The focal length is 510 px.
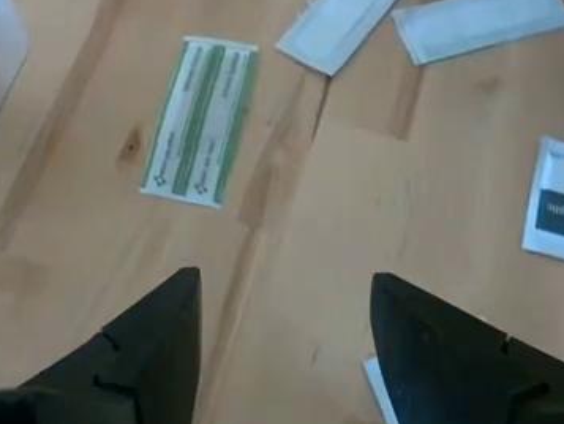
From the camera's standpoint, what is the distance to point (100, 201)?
9.28 inches

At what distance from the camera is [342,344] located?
22.0 cm

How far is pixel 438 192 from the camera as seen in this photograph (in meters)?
0.243

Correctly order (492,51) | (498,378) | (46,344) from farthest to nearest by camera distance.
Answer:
(492,51)
(46,344)
(498,378)

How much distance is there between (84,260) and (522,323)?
0.194 meters

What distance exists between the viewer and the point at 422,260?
233mm

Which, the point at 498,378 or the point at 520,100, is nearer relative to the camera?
the point at 498,378

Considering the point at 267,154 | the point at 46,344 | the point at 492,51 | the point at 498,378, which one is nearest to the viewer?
the point at 498,378

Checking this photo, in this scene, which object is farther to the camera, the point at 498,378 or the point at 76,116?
the point at 76,116

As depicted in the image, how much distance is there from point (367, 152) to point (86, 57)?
0.153 metres

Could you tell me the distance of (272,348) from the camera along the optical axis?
0.219 metres

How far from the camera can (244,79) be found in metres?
0.258

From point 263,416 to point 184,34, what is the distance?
0.191 meters

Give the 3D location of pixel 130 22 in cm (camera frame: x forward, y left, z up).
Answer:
(26.6, 8.1, 10.1)

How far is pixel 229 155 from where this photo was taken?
24.5cm

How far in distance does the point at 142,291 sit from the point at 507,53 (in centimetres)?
21.7

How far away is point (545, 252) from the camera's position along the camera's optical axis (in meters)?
0.235

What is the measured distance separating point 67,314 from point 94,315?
1.2 cm

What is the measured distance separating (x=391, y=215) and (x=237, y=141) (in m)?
0.080

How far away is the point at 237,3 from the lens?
0.272 metres

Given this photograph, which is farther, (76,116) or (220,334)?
(76,116)

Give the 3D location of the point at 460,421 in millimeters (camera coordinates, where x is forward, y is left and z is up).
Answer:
(74, -25, -29)

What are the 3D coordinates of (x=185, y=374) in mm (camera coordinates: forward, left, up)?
(85, 16, -27)
